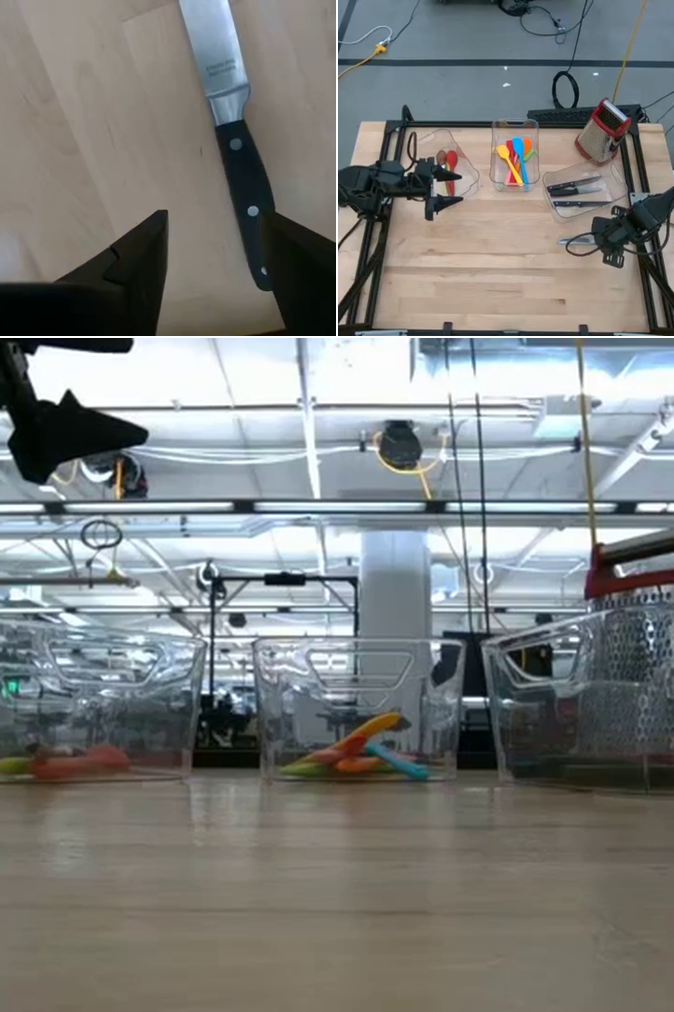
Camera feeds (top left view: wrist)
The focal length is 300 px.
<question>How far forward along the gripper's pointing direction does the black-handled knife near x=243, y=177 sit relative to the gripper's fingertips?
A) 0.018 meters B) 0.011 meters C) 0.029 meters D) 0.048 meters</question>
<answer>D</answer>
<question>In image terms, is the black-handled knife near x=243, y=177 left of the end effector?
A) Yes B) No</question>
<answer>B</answer>
